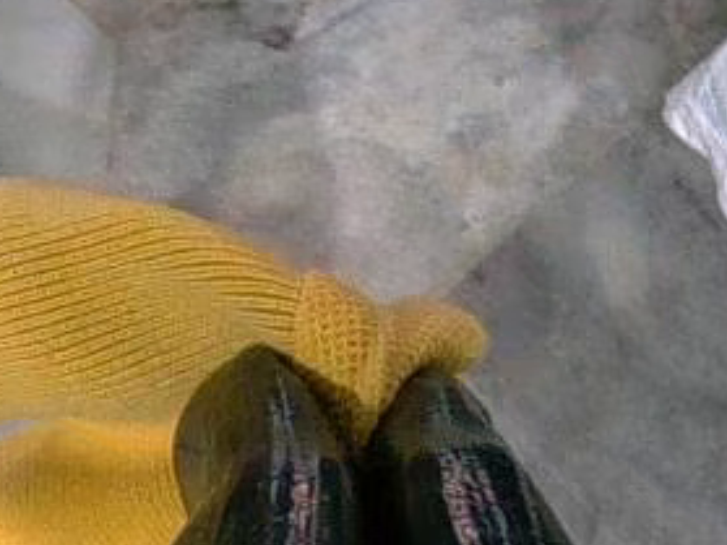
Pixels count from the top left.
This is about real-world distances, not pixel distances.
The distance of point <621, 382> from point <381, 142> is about 248 millimeters.
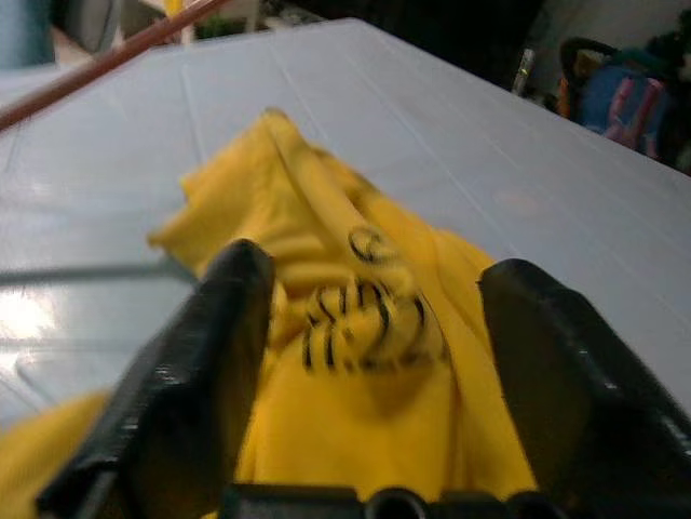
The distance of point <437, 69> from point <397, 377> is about 665 millimeters.
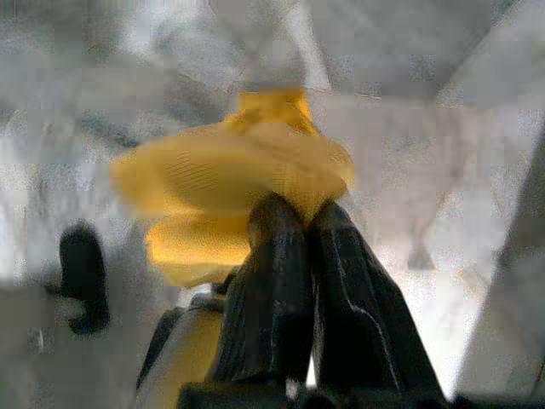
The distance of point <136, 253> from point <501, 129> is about 754 millimeters.
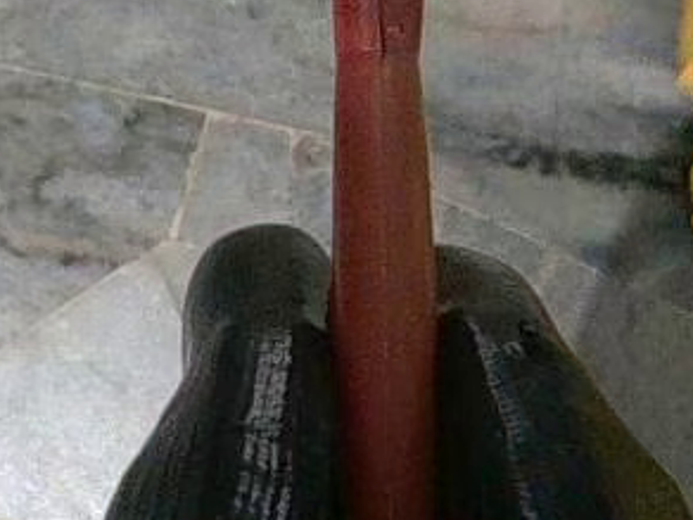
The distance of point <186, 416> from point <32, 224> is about 604 millimeters.
